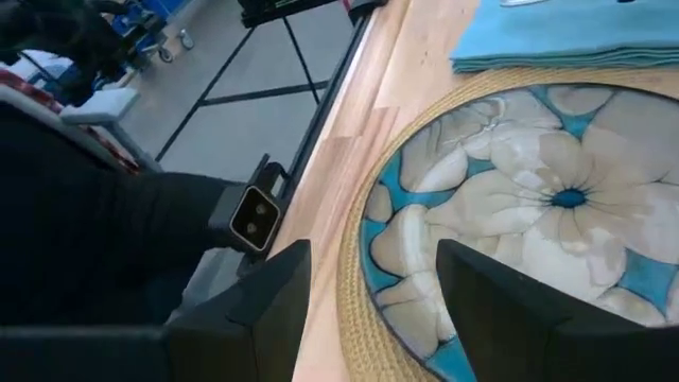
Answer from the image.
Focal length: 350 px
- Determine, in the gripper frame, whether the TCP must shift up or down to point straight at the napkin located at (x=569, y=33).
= up
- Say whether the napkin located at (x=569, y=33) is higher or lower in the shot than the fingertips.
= higher
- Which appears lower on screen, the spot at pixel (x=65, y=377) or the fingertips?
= the spot at pixel (x=65, y=377)
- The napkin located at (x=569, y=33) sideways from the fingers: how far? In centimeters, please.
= right: 17.5
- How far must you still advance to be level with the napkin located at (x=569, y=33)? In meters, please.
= 0.210
